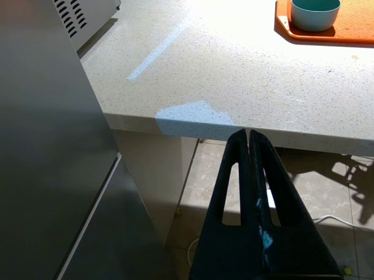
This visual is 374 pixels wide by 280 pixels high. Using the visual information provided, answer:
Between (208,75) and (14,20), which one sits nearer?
(14,20)

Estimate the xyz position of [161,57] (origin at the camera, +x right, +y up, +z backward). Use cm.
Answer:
(-4.5, 15.3, -55.9)

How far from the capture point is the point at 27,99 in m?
0.302

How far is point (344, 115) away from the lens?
15.60 inches

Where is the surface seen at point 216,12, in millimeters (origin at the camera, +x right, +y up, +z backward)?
(68, 288, -665)

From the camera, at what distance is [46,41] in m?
0.320

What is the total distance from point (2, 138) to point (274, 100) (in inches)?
13.44

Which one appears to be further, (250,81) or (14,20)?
(250,81)

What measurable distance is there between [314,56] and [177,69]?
0.244m

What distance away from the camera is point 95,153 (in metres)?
0.419

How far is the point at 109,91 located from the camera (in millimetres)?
504

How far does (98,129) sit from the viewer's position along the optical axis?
1.381 ft

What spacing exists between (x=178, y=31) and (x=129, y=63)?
13.7cm

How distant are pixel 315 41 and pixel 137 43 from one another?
13.80 inches

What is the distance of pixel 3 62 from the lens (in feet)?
0.906

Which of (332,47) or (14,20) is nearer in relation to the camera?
(14,20)

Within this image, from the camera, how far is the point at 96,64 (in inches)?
22.62
